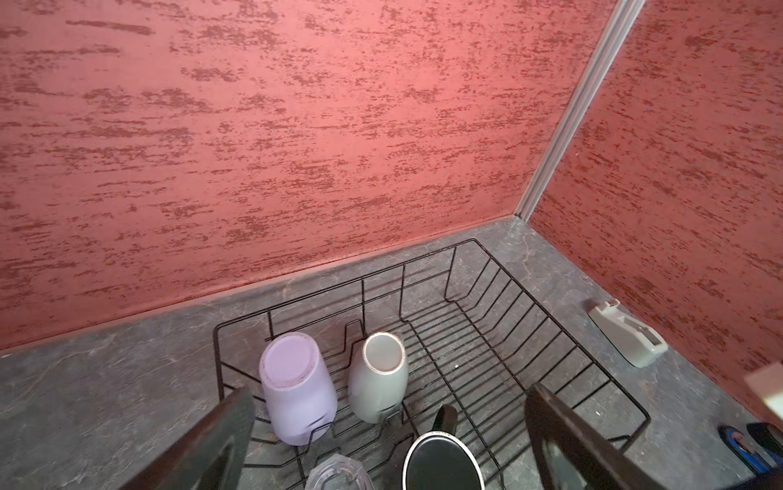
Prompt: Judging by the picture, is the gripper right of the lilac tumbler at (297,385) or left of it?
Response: right

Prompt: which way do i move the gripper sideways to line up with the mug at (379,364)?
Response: left

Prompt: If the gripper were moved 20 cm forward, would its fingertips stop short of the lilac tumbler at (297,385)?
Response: no

